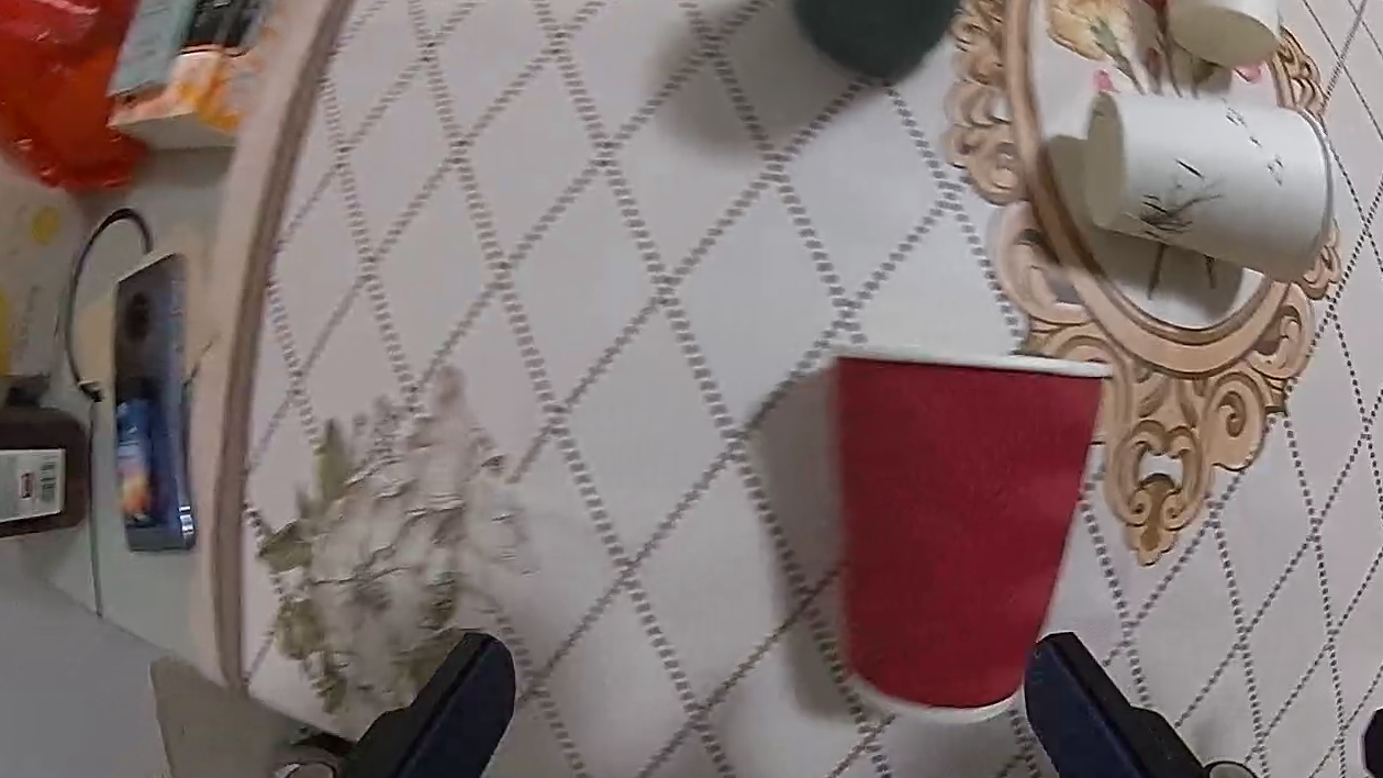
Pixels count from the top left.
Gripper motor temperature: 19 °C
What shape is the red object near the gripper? It is a tapered cup shape, wider at the rimmed top end and narrower at the base.
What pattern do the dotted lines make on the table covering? The dotted lines cross to form a diamond lattice.
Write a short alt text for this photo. A gripper's two dark fingers reach toward a red paper cup on a patterned tabletop, with other cups nearby.
Would the red paper cup at (955,531) make it through a 10 centimetres-wide passage? Yep.
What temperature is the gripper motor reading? 19 °C
